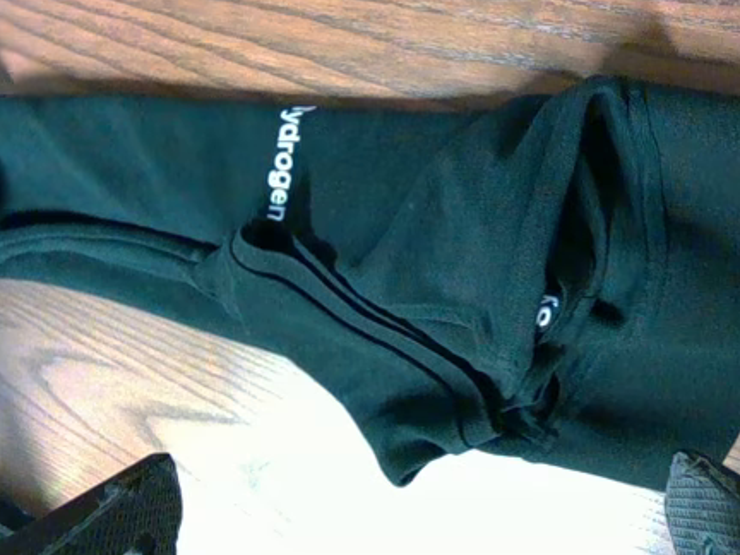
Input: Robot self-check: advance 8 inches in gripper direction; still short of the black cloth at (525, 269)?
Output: no
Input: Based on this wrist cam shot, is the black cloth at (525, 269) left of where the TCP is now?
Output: no
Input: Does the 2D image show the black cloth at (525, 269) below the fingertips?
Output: no
